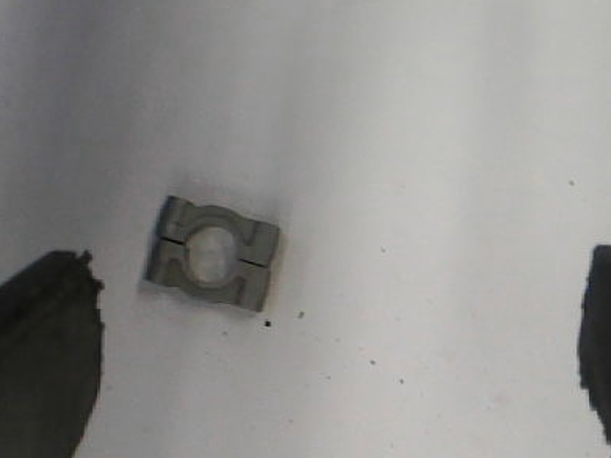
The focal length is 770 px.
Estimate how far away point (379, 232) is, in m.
0.346
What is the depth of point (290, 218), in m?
0.348
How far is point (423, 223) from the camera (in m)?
0.347
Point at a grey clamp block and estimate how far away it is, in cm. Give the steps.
Position in the image: (213, 253)
Edge pixels: (155, 239), (270, 268)
Span in the image = sqrt((270 - 155)^2 + (268 - 239)^2) = 119 px
Actual span ≈ 5.2 cm
Distance = focal length * actual span / span in the image = 770 * 5.2 / 119 = 33.6 cm
